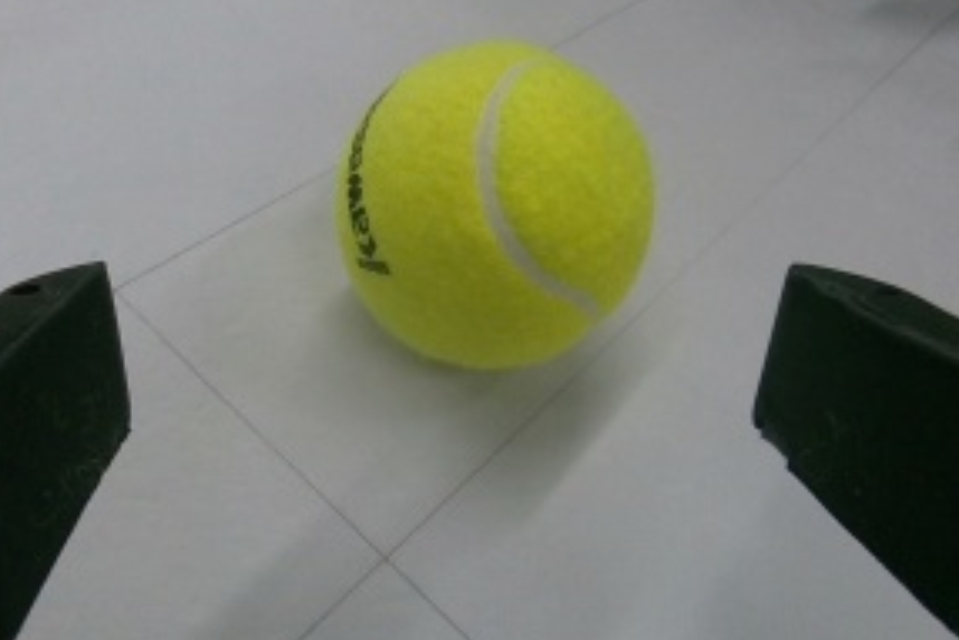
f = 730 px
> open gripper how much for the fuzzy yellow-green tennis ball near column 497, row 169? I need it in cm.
~6.1 cm
